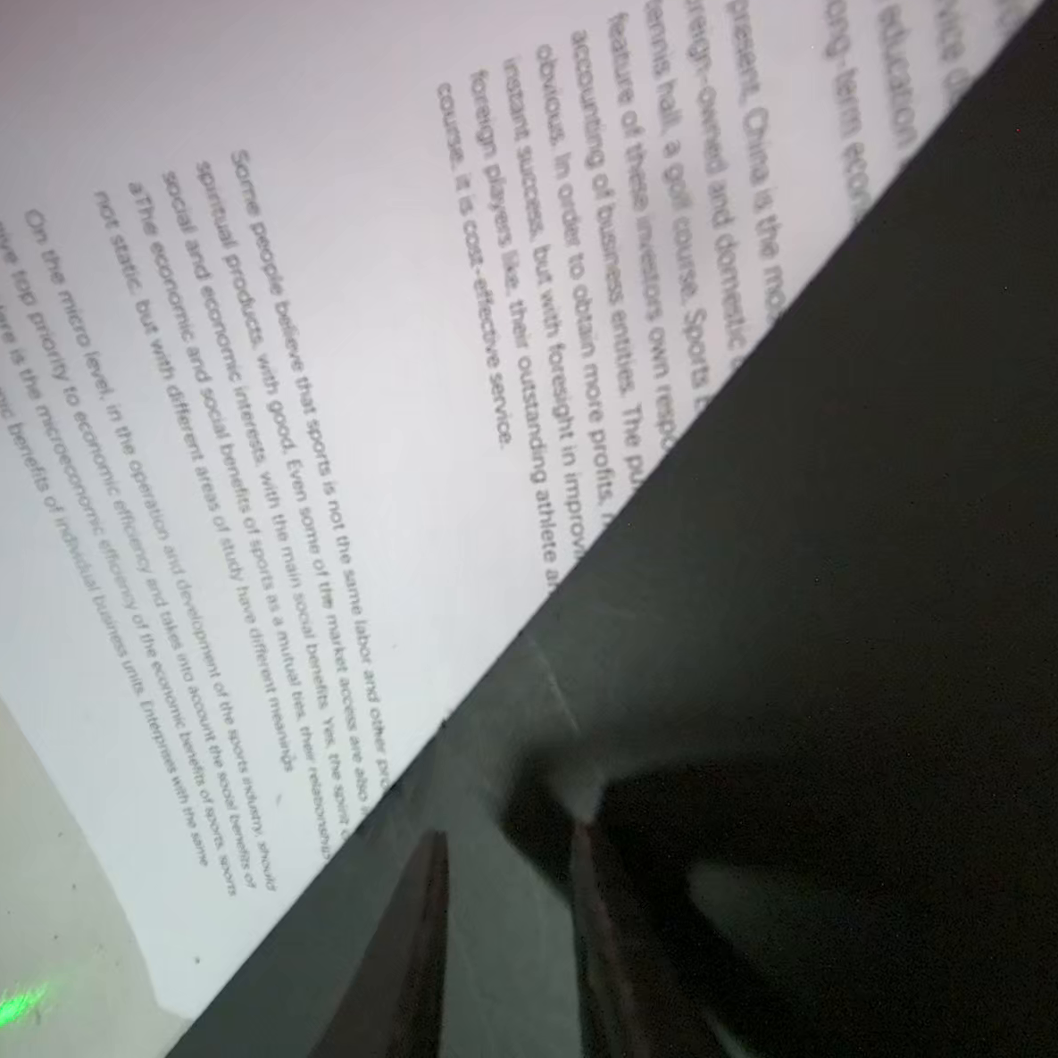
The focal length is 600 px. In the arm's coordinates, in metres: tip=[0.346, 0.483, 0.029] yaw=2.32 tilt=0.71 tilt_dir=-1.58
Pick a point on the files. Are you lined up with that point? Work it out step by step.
Files: pixel (234, 358)
Where the gripper would land if it went straight down: (527, 836)
Error right in the image ~ -0.047 m
Error up in the image ~ 0.078 m
Image right, in the arm's axes = (cos(yaw), sin(yaw)) = (cos(2.32), sin(2.32)) = (-0.681, 0.732)
Image up, in the arm's axes = (-sin(yaw), cos(yaw)) = (-0.732, -0.681)
Move = error right * image right + error up * image up = -0.047 * (-0.681, 0.732) + 0.078 * (-0.732, -0.681) = (-0.025, -0.088) m
Target = tip + move = (0.346, 0.483) + (-0.025, -0.088) = (0.321, 0.395) m
Distance to move = sqrt((-0.025)**2 + (-0.088)**2) = 0.091 m
Lined up (within 0.02 m)? 0.091 >= 0.02, so no
